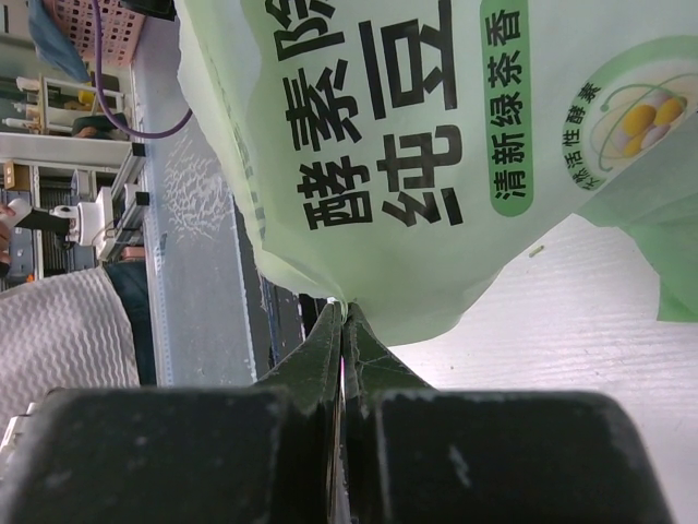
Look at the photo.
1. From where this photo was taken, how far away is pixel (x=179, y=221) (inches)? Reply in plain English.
About 28.2in.
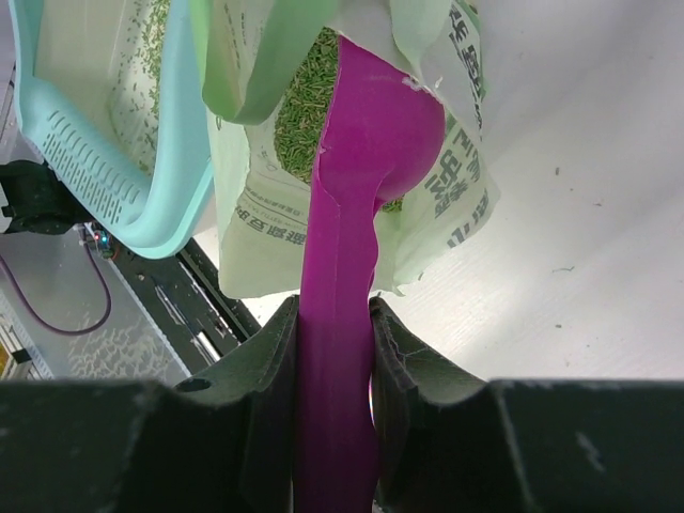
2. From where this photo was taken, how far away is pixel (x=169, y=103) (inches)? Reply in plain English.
About 13.2in.
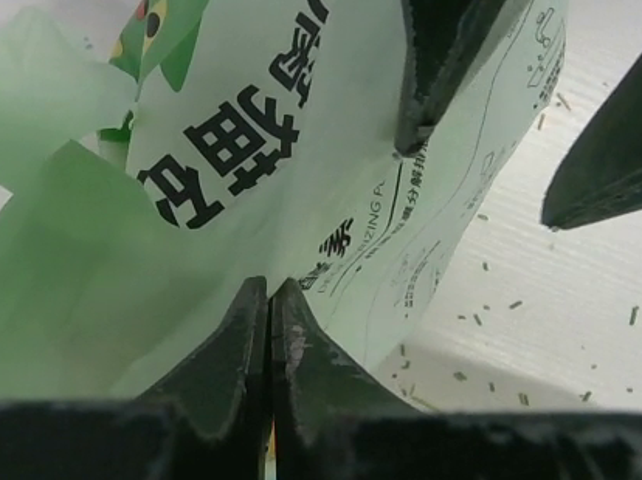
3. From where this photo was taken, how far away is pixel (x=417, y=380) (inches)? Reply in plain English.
About 13.0in.
